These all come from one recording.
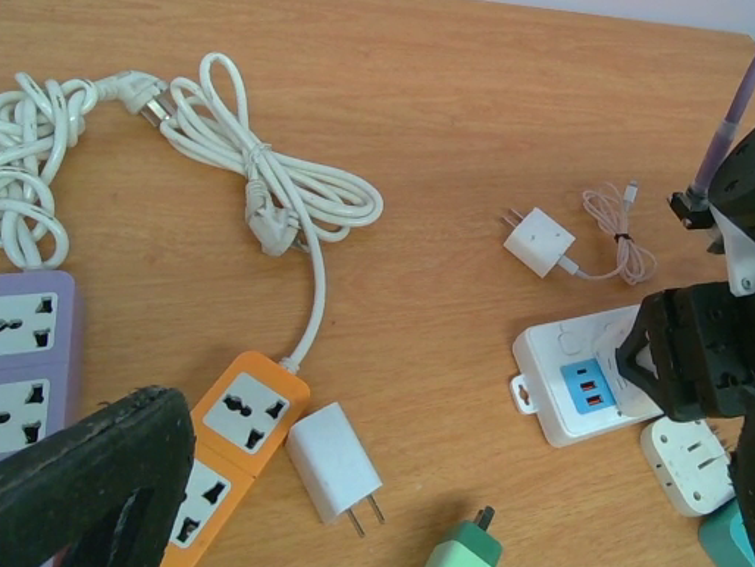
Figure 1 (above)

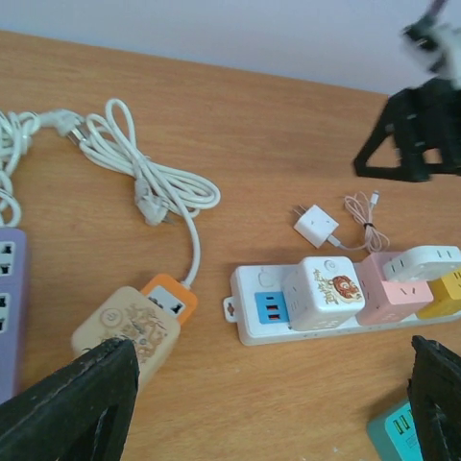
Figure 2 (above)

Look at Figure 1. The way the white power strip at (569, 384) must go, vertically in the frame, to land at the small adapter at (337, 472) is down.
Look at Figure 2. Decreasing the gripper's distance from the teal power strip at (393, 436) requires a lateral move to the right.
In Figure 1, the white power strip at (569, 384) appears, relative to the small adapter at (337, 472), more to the right.
